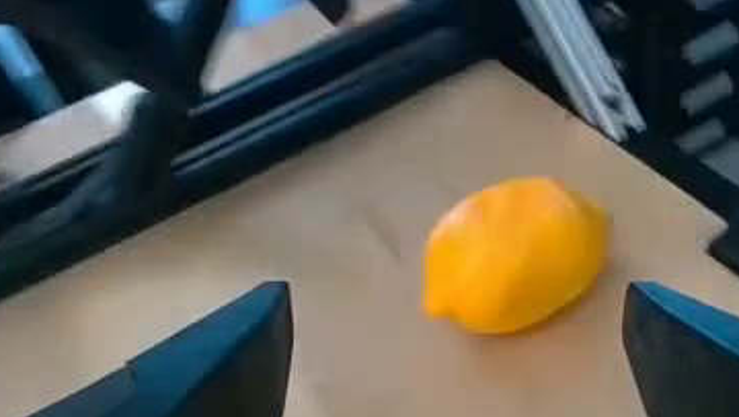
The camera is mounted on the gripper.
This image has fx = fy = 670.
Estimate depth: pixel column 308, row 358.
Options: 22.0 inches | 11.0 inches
11.0 inches
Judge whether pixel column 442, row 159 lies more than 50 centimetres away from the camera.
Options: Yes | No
No
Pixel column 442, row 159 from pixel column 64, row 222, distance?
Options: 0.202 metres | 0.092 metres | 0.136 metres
0.202 metres
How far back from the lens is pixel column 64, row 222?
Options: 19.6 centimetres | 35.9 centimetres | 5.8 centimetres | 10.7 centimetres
35.9 centimetres
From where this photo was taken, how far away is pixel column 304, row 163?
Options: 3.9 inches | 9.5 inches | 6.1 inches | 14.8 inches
14.8 inches
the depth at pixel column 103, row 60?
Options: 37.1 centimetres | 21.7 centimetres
21.7 centimetres
